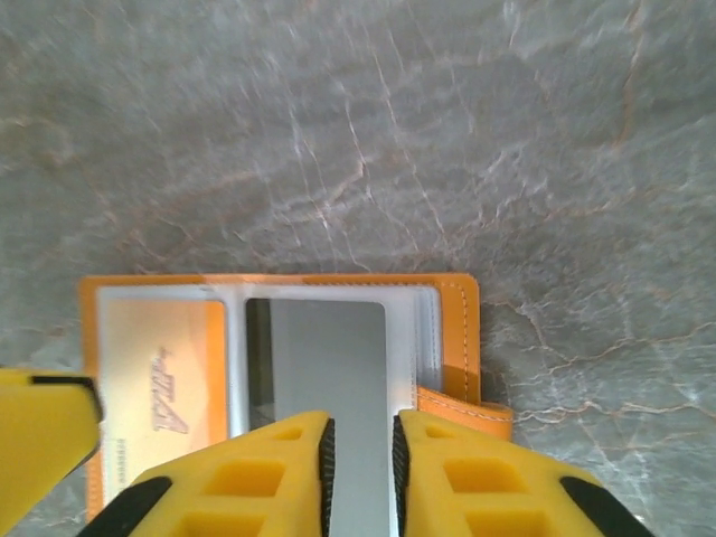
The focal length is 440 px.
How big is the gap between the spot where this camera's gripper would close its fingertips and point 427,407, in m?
0.038

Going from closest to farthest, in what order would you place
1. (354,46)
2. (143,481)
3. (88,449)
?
(143,481)
(88,449)
(354,46)

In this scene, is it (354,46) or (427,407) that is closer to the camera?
(427,407)

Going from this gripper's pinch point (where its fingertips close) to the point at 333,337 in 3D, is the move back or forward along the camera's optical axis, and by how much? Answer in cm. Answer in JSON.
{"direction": "forward", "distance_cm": 5.0}

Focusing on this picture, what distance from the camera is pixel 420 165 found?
142mm

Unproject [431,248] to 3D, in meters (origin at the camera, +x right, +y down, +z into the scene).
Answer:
(0.022, -0.005, 0.142)

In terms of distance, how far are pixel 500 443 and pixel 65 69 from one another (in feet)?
0.748

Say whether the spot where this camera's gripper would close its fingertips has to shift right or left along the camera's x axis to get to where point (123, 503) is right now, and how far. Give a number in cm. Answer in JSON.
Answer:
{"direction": "left", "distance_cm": 3.2}

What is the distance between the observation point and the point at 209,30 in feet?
0.547

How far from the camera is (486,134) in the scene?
13.5cm

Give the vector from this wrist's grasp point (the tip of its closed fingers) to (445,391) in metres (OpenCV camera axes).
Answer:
(0.025, 0.004, 0.041)

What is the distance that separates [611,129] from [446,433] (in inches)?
3.92

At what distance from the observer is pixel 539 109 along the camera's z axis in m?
0.130

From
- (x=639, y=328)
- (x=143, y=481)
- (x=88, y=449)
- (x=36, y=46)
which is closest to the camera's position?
(x=143, y=481)

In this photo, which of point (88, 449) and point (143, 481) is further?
point (88, 449)

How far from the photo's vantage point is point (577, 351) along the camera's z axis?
0.423ft

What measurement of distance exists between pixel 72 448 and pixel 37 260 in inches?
5.62

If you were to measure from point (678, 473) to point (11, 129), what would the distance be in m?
0.295

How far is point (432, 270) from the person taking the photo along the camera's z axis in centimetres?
14.2

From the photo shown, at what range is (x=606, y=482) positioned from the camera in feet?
0.419

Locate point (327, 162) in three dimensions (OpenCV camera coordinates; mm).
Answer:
(-12, -36, 153)

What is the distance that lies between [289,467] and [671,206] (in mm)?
120

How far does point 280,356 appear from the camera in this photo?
151 mm

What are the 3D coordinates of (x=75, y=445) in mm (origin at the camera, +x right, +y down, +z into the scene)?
(-66, 41, 99)

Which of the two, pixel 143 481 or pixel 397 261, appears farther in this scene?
pixel 397 261

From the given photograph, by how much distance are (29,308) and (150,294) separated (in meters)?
0.086

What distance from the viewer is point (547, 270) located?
0.429 feet
